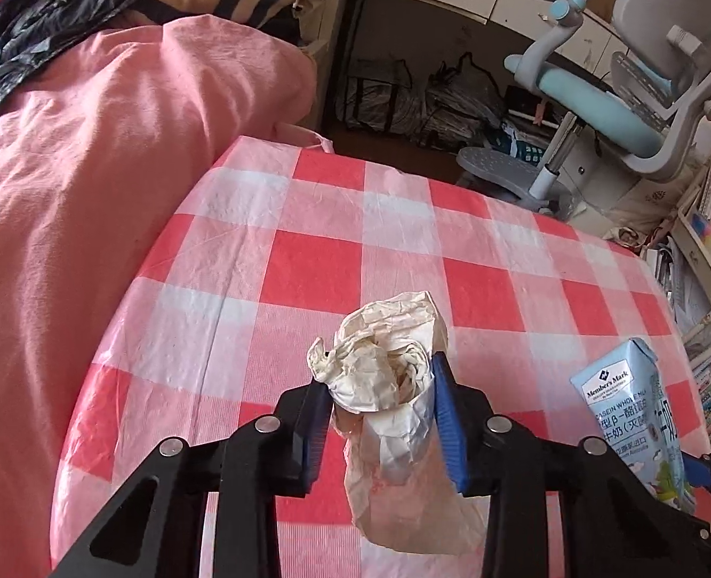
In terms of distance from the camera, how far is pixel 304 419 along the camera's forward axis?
0.268 ft

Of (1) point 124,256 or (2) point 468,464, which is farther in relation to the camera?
(1) point 124,256

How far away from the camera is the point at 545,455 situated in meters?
0.06

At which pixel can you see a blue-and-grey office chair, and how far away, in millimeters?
(621,108), 394 millimeters

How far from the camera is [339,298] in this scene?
0.18 meters

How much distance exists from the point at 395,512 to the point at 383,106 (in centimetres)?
124.3

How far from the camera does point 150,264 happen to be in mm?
165

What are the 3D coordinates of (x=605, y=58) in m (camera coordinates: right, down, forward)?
(0.786, -0.739, 0.617)

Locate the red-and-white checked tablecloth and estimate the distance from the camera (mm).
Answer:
[328, 263], 197 mm

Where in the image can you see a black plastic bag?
[34, 33]

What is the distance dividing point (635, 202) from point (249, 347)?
96.6 cm

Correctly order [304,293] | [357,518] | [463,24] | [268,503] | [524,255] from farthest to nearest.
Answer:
[463,24], [524,255], [304,293], [357,518], [268,503]

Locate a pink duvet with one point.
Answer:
[61,172]

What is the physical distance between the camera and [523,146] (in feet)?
3.59

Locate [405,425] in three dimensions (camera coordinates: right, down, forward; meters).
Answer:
(0.015, 0.042, 0.095)

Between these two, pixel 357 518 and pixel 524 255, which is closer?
pixel 357 518

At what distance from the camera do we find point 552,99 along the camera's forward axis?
49.1 centimetres

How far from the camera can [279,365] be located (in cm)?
15.5

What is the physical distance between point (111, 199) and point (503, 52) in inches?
61.79

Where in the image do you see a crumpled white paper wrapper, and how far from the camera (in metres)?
[386, 375], 0.101 metres

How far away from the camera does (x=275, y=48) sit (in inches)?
13.09

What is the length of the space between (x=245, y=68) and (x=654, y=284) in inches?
21.22
